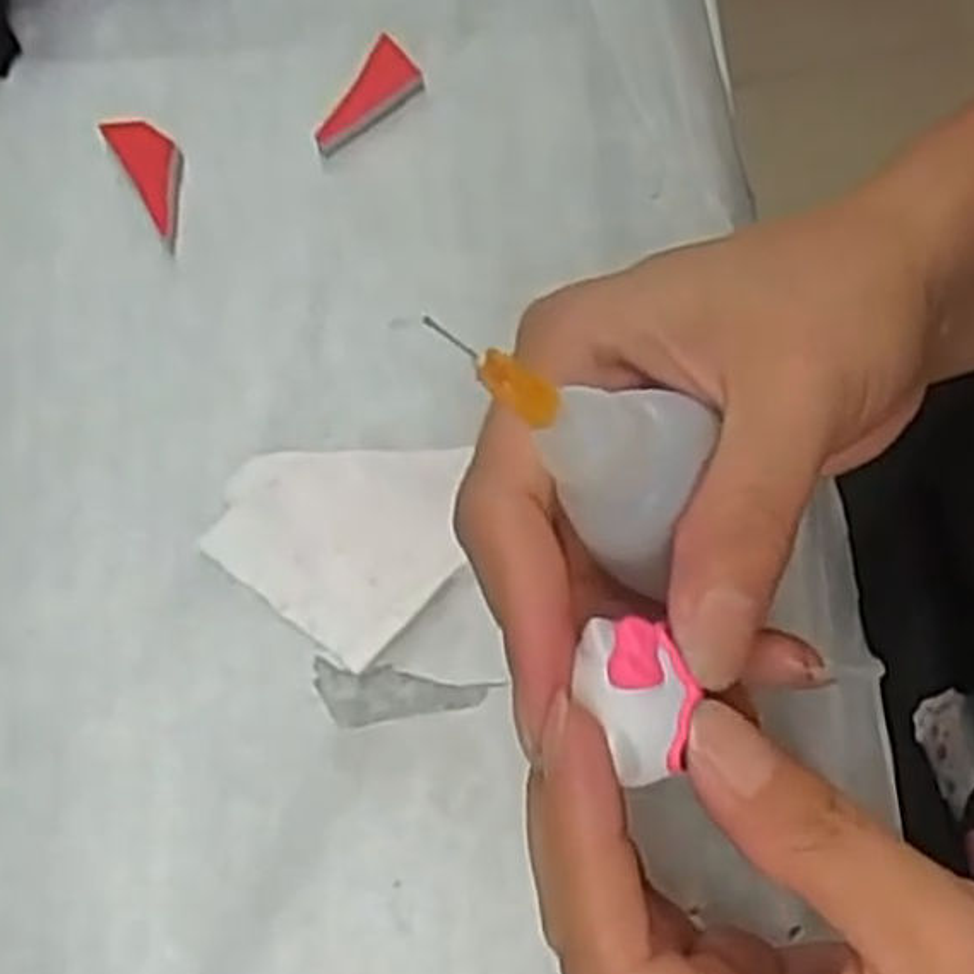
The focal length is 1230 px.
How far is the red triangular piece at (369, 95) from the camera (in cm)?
32.1
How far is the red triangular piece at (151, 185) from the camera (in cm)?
31.9
